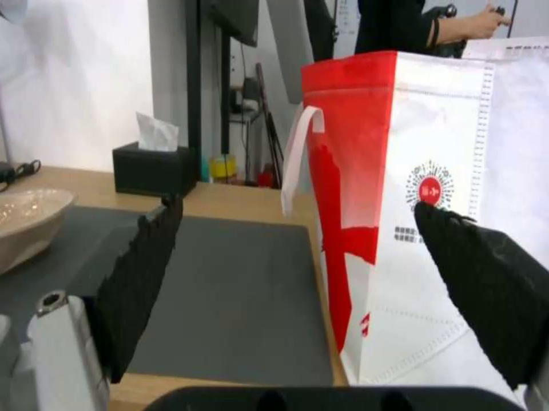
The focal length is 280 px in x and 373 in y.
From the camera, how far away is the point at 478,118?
0.862 feet

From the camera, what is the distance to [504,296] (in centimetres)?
8.0

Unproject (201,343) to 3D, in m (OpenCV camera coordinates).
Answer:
(-0.103, 0.144, 0.384)

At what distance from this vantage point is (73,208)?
0.687 m

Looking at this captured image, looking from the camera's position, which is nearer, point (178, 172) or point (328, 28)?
point (178, 172)

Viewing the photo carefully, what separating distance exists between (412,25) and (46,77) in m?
1.272

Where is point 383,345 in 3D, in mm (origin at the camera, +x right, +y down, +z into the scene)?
(119, 115, 304)

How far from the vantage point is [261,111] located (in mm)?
2705

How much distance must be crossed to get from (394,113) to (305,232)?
42.7 cm

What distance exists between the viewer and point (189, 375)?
13.51 inches

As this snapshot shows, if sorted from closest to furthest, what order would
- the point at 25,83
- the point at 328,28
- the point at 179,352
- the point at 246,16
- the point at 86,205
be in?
the point at 179,352, the point at 86,205, the point at 25,83, the point at 246,16, the point at 328,28

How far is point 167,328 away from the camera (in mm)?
399

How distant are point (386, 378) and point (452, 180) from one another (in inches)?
6.87

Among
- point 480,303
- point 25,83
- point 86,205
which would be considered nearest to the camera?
point 480,303

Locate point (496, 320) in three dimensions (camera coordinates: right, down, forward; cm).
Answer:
(6.7, 2.6, 8.4)

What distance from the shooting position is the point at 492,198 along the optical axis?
0.872 ft

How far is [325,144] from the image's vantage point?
0.329m

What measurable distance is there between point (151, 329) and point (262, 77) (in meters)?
2.646

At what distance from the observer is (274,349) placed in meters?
0.384

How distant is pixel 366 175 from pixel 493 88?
13.0 cm

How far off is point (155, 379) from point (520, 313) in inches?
14.32

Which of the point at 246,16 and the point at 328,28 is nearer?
the point at 246,16

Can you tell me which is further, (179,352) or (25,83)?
(25,83)
